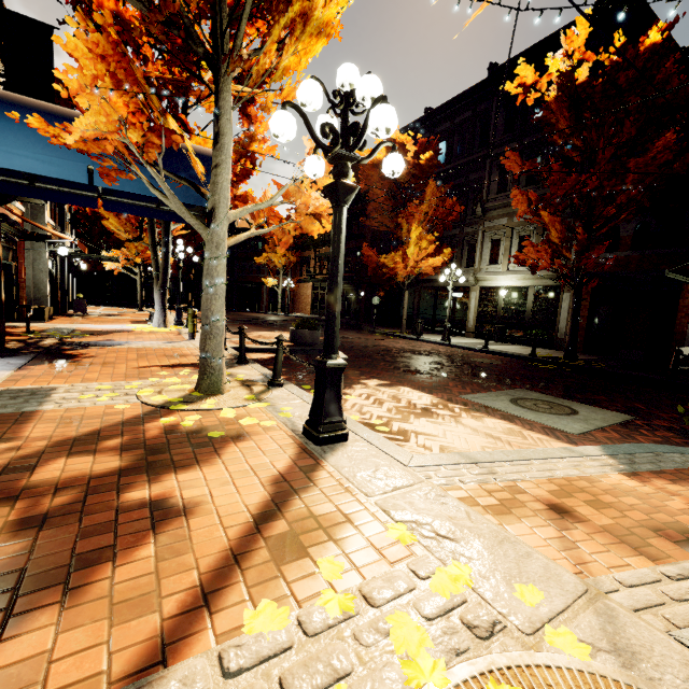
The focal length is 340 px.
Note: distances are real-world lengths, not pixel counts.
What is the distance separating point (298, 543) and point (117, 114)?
4.45 m

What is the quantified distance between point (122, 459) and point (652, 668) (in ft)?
11.9

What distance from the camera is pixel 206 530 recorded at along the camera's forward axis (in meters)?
2.16

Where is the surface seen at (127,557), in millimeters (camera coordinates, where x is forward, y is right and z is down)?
(1902, -1198, 1174)

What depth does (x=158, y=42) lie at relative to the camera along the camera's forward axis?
213 inches

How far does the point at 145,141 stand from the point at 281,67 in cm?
257

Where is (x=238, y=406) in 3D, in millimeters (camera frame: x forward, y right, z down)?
(4559, -1403, 819)

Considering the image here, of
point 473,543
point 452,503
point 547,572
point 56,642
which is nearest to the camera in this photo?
point 56,642

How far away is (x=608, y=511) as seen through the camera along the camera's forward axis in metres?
2.70

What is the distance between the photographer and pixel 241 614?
5.27ft

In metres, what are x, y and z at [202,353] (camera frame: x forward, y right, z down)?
(5.00, -2.06, 0.13)

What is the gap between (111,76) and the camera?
3381 millimetres

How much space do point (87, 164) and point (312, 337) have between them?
709 cm

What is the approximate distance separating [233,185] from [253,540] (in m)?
12.3

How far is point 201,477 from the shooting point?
2.79m

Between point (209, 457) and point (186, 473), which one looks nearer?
point (186, 473)

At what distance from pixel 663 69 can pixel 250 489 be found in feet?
46.1

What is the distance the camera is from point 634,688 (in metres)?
1.37

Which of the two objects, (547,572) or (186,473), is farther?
(186,473)

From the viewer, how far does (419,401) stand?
6.02m

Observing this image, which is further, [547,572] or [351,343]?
[351,343]

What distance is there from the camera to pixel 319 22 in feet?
16.5

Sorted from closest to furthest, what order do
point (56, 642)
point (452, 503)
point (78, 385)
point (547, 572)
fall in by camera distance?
point (56, 642) < point (547, 572) < point (452, 503) < point (78, 385)
